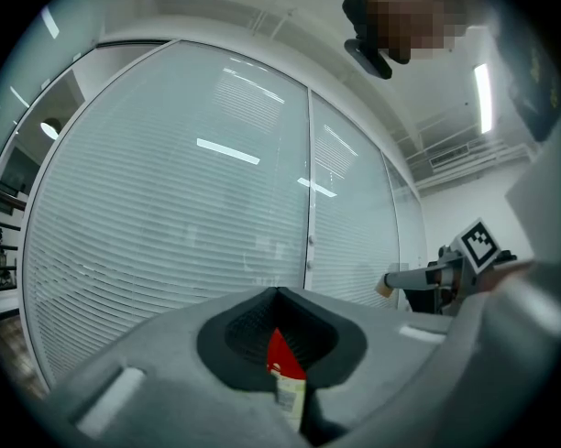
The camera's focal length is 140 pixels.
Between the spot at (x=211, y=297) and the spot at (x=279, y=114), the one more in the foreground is the spot at (x=211, y=297).
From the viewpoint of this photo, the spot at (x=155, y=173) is 12.1 in away.
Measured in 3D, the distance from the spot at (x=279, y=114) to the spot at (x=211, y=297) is 32.8 in.
